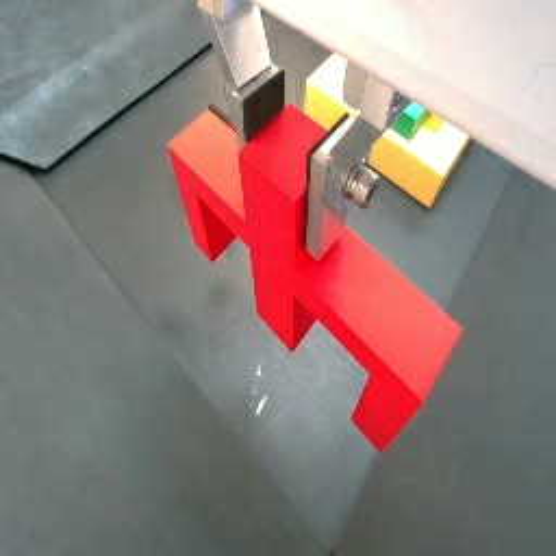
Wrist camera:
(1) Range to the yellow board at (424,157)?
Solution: Approximately 45.5 centimetres.
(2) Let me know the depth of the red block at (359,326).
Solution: Approximately 13.3 centimetres.
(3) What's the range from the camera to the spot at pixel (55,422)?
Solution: Approximately 31.3 centimetres.
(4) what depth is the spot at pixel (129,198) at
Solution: Approximately 49.4 centimetres.
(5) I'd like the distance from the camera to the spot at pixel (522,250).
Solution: Approximately 39.9 centimetres.
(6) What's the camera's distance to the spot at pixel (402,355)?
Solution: Approximately 12.7 centimetres.
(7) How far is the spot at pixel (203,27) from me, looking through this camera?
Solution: Approximately 63.2 centimetres.
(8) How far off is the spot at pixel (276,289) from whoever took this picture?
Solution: Approximately 16.7 centimetres.
